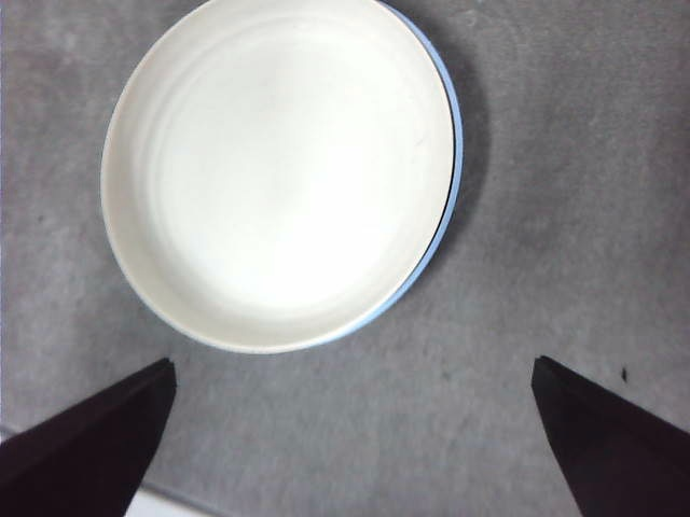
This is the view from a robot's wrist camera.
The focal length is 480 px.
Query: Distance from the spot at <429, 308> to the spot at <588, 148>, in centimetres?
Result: Close to 11.3 centimetres.
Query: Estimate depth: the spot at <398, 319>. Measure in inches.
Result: 10.5 inches or so.
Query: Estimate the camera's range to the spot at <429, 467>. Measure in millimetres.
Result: Looks like 252 millimetres.
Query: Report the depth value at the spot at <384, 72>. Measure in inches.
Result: Roughly 10.8 inches.
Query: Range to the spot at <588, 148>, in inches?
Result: It's about 9.5 inches away.
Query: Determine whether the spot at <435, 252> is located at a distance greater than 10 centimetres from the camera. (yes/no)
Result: Yes
